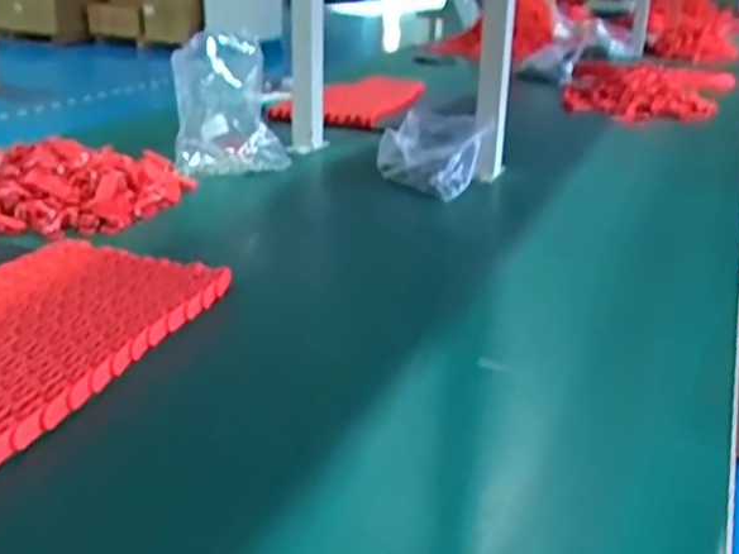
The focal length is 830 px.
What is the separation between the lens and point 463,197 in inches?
52.04

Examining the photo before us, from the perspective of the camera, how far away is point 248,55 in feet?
4.570

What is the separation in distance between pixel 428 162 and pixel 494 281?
33.4cm

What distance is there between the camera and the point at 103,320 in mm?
805

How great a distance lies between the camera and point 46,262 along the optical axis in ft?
3.015

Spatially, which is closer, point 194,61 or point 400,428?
point 400,428

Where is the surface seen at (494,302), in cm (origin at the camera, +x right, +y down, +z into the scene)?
(23.6, 4.9, 155.6)

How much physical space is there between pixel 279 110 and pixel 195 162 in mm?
349

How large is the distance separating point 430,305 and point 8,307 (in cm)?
82.1

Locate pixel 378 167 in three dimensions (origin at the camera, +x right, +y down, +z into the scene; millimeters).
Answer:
(15, -173, 1305)

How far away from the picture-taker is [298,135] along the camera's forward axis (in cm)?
157.0

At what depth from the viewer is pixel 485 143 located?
4.184 ft

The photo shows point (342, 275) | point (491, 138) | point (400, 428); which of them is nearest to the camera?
point (400, 428)

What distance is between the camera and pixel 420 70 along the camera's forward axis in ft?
8.771

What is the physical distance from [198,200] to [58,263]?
465mm

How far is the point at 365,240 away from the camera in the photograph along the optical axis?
1389 mm

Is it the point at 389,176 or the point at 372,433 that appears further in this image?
the point at 389,176

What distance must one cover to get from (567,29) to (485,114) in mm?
1405

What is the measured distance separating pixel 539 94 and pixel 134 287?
1.765 meters

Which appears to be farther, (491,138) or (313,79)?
(313,79)

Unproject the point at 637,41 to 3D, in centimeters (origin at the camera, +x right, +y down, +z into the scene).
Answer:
(82.7, -73.0, 251.3)

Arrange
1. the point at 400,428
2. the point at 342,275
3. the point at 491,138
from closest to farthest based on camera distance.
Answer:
the point at 400,428, the point at 491,138, the point at 342,275

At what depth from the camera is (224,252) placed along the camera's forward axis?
1.391 meters
